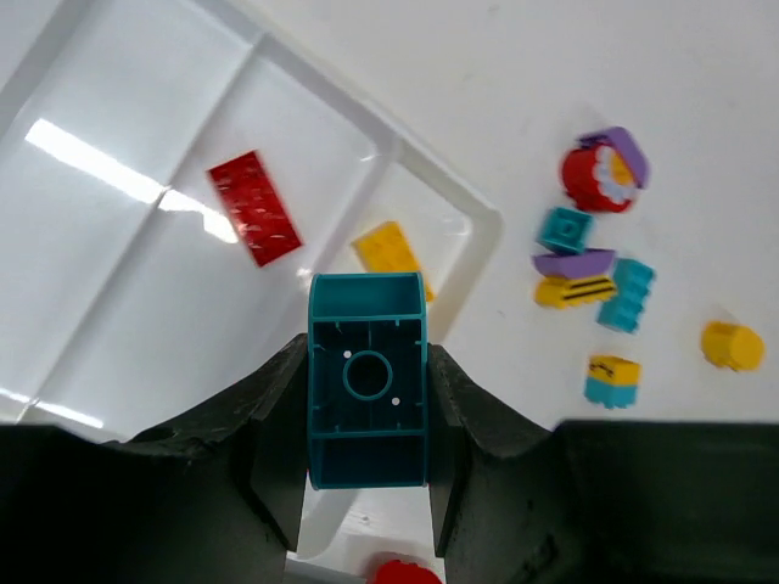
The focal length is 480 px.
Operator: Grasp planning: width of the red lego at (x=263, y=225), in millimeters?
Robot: It measures about 30 millimeters.
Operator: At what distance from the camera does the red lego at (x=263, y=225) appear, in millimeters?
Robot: Estimated at 287 millimeters.
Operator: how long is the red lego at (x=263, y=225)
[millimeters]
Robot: I'd put the red lego at (x=263, y=225) at 62 millimeters.
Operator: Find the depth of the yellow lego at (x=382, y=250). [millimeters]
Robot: Somewhere near 321 millimeters.
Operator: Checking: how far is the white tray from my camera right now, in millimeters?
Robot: Somewhere near 283 millimeters.
